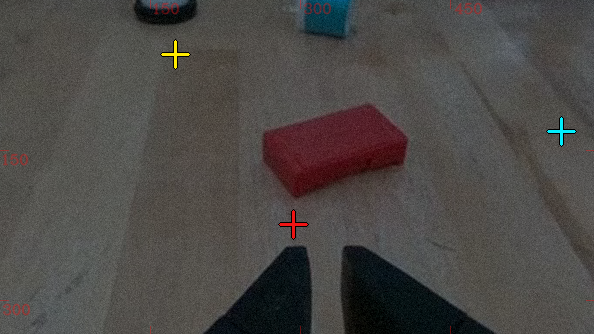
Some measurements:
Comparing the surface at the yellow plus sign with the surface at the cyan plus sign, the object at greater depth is the surface at the yellow plus sign.
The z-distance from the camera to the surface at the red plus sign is 24.1 centimeters.
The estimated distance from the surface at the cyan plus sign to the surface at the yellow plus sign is 23.2 centimeters.
